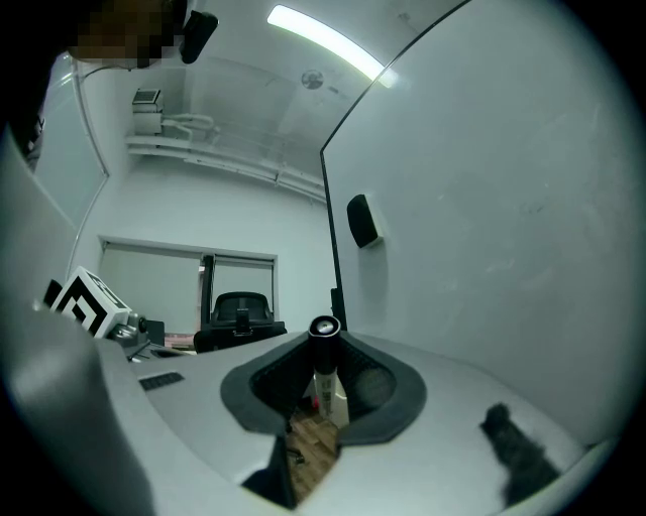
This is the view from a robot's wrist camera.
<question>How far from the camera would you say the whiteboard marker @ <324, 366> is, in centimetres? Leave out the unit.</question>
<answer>9.4</answer>
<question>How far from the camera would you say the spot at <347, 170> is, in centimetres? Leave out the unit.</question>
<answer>39.4</answer>
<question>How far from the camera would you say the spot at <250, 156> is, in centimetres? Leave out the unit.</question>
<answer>161.2</answer>
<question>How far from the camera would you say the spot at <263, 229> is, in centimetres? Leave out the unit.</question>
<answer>186.6</answer>
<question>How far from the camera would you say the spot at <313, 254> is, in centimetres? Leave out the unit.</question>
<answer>218.7</answer>
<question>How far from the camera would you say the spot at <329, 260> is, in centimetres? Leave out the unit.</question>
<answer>232.0</answer>
